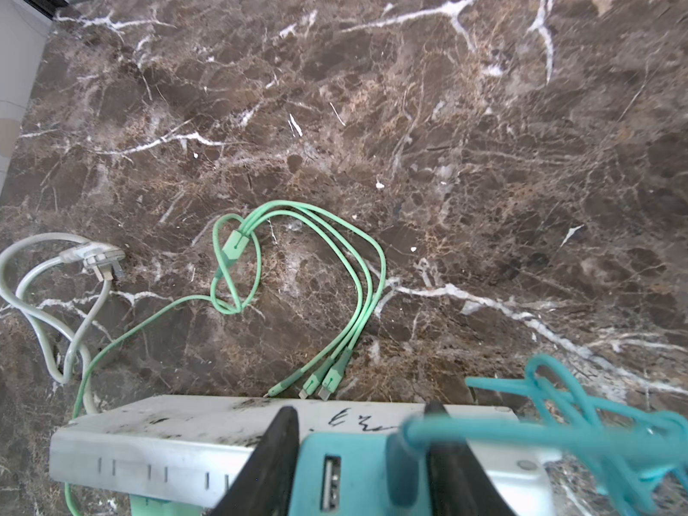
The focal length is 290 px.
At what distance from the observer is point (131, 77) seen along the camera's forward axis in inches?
14.82

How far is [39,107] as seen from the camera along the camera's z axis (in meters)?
0.445

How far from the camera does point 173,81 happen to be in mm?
346

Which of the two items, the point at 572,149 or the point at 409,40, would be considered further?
the point at 409,40

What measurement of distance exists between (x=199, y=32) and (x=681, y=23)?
43.4 cm

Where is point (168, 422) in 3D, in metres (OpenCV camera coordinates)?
(-0.118, 0.104, 0.204)

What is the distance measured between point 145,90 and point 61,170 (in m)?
0.158

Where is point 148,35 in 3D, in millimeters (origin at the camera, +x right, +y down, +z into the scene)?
(-245, -262, 377)

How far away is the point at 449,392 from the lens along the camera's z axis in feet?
0.627

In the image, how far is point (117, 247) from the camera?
33.4 cm

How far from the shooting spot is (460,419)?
8.3 cm

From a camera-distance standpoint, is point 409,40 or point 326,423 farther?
point 409,40

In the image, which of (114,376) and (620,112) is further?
(114,376)

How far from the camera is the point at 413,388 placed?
0.200m

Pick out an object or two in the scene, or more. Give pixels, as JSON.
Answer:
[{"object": "green multi-head cable", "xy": [234, 246]}, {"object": "mint green plug", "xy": [148, 505]}]

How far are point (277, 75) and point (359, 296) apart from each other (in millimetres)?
222

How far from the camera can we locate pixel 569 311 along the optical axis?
173mm

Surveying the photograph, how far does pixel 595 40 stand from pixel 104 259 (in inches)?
17.91
